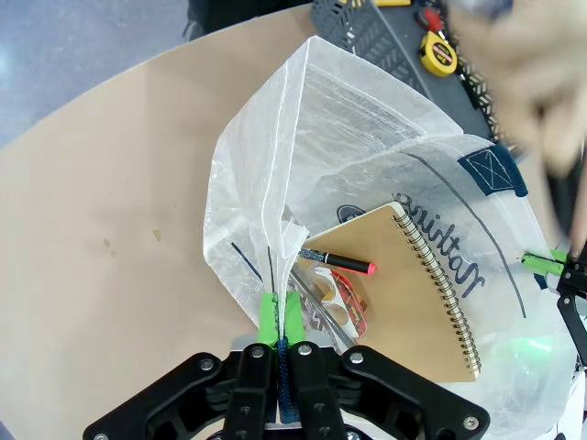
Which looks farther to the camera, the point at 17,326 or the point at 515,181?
the point at 17,326

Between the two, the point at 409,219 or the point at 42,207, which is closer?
the point at 409,219

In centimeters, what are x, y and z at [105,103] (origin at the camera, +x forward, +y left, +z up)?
(32.7, 21.7, 14.1)

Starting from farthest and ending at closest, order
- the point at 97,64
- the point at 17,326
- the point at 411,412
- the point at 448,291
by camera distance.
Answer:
the point at 97,64 → the point at 17,326 → the point at 448,291 → the point at 411,412

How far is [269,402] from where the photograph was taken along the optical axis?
0.083 meters

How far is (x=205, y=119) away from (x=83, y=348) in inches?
12.07

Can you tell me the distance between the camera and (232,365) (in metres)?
0.102

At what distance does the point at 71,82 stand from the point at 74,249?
1.219 metres

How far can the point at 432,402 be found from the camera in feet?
0.252

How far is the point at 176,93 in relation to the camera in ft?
1.141

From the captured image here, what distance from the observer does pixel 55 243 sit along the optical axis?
313mm

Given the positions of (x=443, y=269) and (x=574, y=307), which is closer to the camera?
(x=574, y=307)

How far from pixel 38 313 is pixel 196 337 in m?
0.201

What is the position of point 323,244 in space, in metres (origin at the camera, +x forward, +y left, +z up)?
(0.310, -0.028, -0.018)

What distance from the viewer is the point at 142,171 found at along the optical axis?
1.113 feet

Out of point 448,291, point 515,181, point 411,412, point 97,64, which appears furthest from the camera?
point 97,64

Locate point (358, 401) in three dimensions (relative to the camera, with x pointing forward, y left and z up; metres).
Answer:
(0.097, -0.021, -0.058)

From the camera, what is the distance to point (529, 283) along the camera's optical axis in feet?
0.744

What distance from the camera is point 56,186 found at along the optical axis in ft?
1.026

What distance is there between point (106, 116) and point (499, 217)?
1.310ft

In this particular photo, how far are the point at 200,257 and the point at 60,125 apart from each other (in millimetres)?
234

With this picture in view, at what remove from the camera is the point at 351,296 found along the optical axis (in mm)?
321

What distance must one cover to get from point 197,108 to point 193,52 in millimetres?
75
